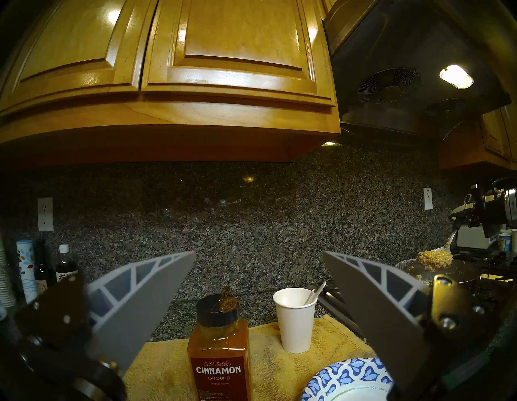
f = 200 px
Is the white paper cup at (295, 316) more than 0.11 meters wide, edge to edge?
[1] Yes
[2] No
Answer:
2
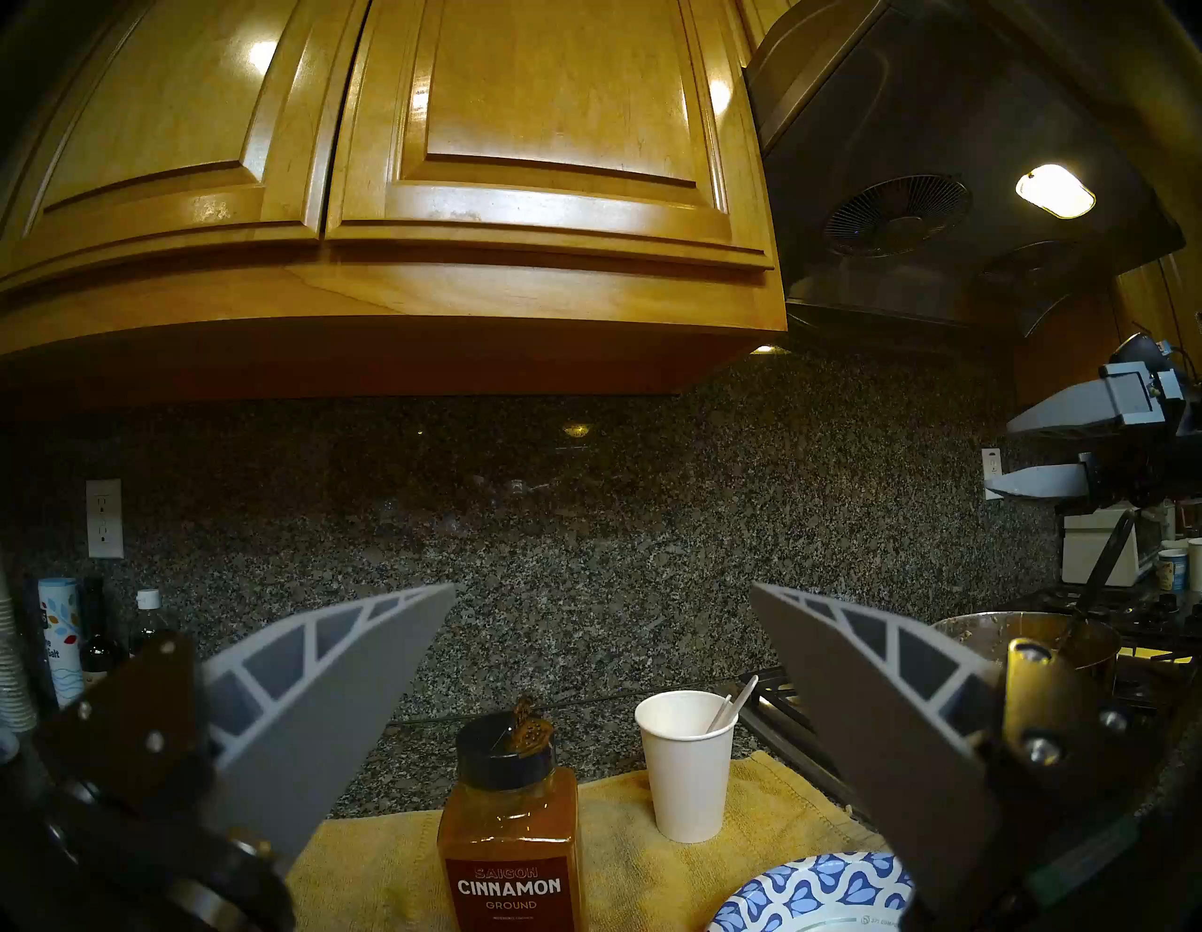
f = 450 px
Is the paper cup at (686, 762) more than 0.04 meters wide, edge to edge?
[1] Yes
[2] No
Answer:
1
